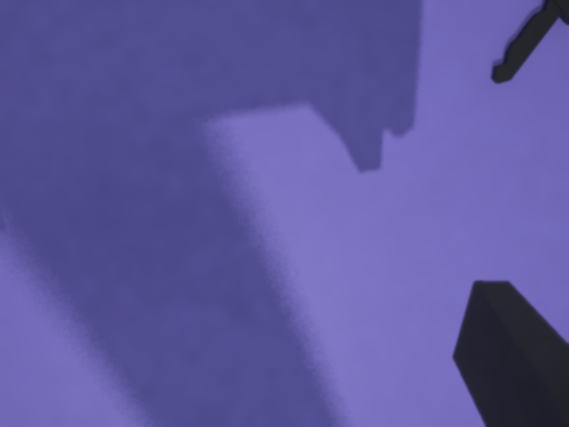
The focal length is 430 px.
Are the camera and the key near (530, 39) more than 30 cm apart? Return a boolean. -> false
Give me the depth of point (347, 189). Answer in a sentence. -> Point (347, 189) sits about 13.2 cm away.
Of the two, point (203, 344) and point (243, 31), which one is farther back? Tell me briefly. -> Point (203, 344).
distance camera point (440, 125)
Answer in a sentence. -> Its depth is about 13.2 cm.
